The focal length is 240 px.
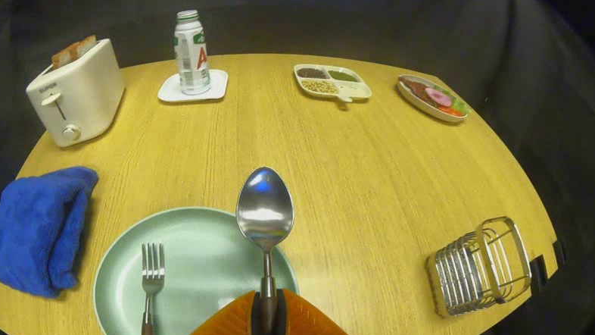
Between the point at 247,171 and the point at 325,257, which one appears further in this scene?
the point at 247,171

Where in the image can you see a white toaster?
[75,92]

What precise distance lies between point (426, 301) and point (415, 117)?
42.5 centimetres

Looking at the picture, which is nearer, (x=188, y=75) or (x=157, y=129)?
(x=157, y=129)

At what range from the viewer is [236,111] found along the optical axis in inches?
16.05

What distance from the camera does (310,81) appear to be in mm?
502

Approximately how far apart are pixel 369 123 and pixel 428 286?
0.331 meters

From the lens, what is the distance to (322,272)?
240 mm

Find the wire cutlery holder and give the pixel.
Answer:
(483, 267)

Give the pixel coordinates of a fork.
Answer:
[151, 277]

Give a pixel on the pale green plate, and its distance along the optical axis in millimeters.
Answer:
[195,247], 223 millimeters

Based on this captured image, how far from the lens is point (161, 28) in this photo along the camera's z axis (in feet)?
1.489

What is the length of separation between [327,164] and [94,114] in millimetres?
387

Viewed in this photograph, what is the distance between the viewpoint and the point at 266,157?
0.342m

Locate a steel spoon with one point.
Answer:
(265, 210)

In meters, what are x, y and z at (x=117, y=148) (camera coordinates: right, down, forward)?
(-0.283, -0.044, 0.310)

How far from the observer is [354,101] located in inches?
19.34

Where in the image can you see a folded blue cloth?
(40, 230)

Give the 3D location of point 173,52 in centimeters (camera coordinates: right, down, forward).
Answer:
(-32.0, -37.0, 52.8)

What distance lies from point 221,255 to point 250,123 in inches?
9.72

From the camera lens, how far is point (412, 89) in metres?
0.536

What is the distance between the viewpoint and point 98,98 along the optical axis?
0.281 metres

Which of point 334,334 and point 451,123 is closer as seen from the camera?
point 334,334
